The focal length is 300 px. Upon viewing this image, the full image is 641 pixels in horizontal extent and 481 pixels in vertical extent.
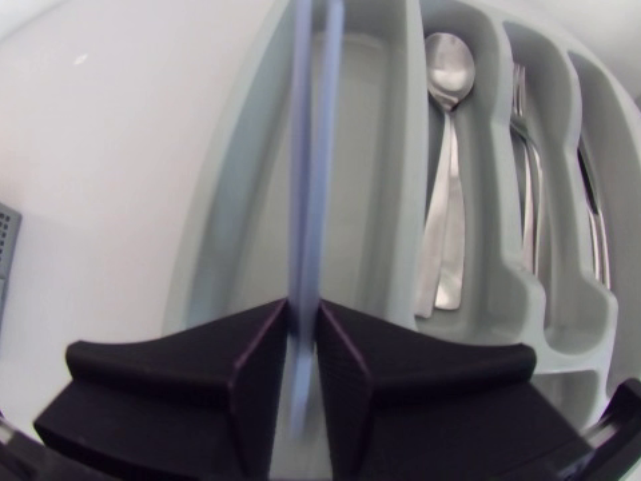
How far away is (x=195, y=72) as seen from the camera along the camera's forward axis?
0.20 m

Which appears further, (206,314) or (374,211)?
(374,211)

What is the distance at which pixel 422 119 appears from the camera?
0.12 meters

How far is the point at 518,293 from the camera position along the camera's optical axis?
11.4cm

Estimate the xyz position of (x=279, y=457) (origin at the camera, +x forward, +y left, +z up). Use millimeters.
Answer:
(130, 20, -115)

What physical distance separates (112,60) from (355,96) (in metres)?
0.25

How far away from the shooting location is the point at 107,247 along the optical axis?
0.16 meters

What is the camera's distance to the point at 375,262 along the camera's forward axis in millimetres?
140

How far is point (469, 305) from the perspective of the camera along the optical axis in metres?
0.15

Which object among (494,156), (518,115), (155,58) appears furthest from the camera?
(155,58)

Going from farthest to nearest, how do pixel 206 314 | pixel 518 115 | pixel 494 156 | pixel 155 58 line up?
pixel 155 58 → pixel 518 115 → pixel 494 156 → pixel 206 314

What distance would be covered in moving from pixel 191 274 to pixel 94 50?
338 millimetres

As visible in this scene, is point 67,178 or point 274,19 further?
point 67,178

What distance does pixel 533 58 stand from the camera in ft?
0.54

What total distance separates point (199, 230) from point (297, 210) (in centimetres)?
5.7

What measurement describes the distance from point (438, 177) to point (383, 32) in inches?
4.85

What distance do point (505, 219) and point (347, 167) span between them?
95 millimetres

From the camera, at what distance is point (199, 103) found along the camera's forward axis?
0.19 metres

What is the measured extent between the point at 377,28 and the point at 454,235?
0.539ft

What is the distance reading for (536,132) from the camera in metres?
0.18

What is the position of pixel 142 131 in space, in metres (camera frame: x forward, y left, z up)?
(0.187, 0.132, 0.080)

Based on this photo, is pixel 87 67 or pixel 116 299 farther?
pixel 87 67

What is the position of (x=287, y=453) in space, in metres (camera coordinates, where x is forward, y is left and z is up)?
(0.130, 0.015, -0.112)
